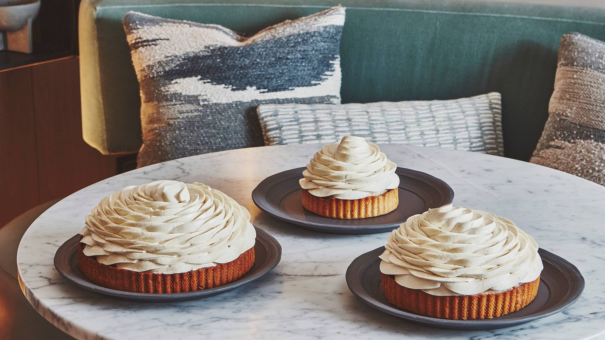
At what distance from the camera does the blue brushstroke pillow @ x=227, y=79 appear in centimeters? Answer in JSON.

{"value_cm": 209.0}

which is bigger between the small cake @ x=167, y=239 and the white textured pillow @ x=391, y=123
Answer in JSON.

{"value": "white textured pillow"}

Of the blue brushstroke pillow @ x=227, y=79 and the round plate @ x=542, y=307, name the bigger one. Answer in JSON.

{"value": "blue brushstroke pillow"}

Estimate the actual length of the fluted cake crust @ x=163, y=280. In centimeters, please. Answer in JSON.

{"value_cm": 19.3}

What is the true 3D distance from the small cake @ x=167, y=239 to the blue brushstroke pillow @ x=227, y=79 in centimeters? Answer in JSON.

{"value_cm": 106.4}

